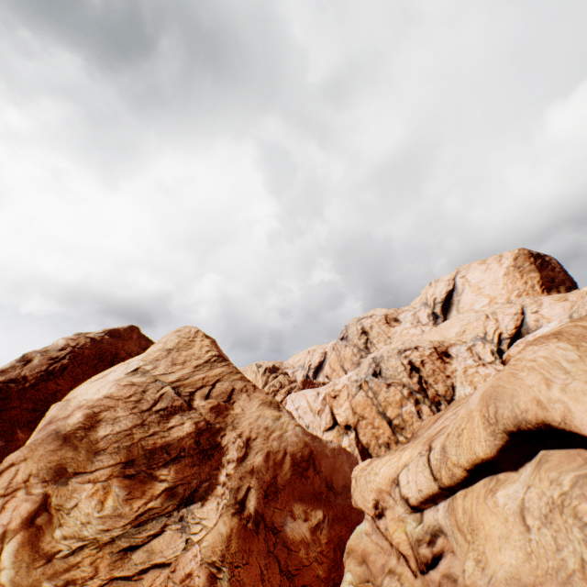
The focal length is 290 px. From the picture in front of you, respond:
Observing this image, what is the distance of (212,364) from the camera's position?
31.8 meters

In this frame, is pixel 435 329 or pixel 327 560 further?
pixel 435 329

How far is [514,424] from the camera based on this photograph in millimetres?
9367

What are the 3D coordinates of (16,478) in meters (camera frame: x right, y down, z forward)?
(-18.58, 12.38, 19.66)

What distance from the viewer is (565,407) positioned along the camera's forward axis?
8.27 m

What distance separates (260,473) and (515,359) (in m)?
19.2

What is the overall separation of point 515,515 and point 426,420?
9267mm

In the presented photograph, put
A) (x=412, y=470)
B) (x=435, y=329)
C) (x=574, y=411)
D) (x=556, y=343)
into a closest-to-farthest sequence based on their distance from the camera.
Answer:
(x=574, y=411)
(x=556, y=343)
(x=412, y=470)
(x=435, y=329)

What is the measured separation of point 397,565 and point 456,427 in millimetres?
7981

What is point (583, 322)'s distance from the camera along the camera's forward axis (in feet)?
31.0

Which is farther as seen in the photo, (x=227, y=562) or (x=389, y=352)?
(x=389, y=352)

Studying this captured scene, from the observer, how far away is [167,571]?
17.3 meters

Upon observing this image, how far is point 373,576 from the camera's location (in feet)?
48.2

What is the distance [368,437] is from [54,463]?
120 ft

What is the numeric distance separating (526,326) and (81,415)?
53.2 metres

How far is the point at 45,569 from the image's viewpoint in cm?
1672

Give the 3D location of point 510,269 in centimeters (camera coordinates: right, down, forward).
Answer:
(4887, -548, 6612)

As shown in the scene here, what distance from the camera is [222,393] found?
28438 mm

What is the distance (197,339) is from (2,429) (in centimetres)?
2482

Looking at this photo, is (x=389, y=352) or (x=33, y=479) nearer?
(x=33, y=479)

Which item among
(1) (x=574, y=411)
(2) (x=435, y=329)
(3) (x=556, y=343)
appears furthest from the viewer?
(2) (x=435, y=329)

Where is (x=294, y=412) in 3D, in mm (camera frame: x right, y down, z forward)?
(313, 27013, 66750)

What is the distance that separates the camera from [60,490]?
19281mm
